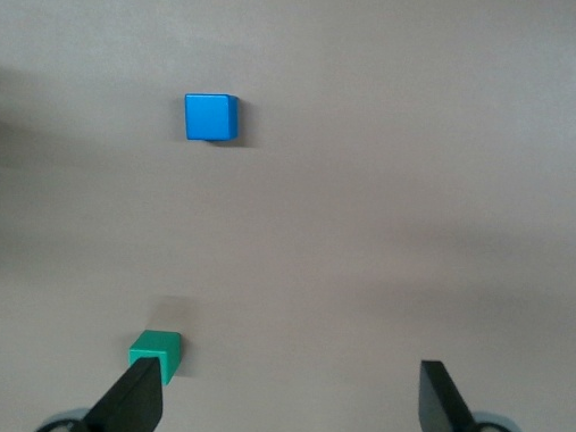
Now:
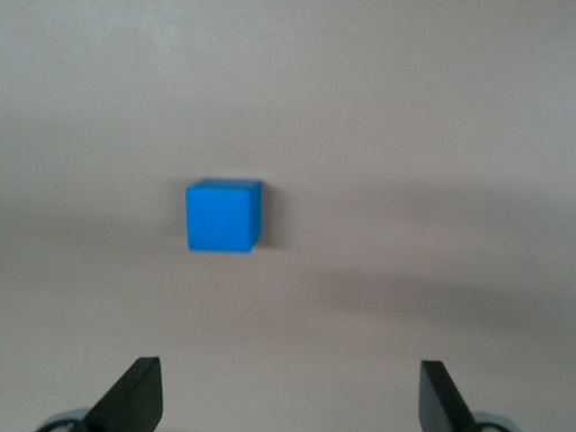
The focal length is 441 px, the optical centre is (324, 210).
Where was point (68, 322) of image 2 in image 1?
[97, 210]
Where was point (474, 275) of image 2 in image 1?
[390, 163]
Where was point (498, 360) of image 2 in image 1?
[412, 228]
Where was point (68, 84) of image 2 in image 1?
[99, 30]
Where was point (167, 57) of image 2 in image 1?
[169, 10]
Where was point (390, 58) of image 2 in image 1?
[322, 7]
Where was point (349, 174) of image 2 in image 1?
[298, 90]
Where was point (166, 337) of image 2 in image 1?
[170, 219]
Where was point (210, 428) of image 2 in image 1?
[204, 291]
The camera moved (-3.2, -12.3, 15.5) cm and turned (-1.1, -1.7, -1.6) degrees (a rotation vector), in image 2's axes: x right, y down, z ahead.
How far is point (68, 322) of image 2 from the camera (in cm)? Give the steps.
In image 1: (97, 210)
Lens distortion: small
With the camera's turn undone = (97, 210) rotated by (1.1, 1.7, 1.6) degrees = (113, 196)
Shift in y = 196 − 322 = -126 px
Pixels from centre = 196 − 210 = -14 px
Depth = (focal length × move down − pixels from centre × move ahead) ÷ shift = (441 × (-12.3) − (-14) × 15.5) ÷ (-126) = (-5424.3 − (-217)) ÷ (-126) = -5207.3 ÷ (-126) = 41.3 cm
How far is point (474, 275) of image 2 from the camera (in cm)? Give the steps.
In image 1: (390, 163)
Lens distortion: small
With the camera's turn undone = (390, 163) rotated by (1.1, 1.7, 1.6) degrees = (405, 156)
Shift in y = 156 − 275 = -119 px
Pixels from centre = 156 − 210 = -54 px
Depth = (focal length × move down − pixels from centre × move ahead) ÷ shift = (441 × (-12.3) − (-54) × 15.5) ÷ (-119) = (-5424.3 − (-837)) ÷ (-119) = -4587.3 ÷ (-119) = 38.5 cm
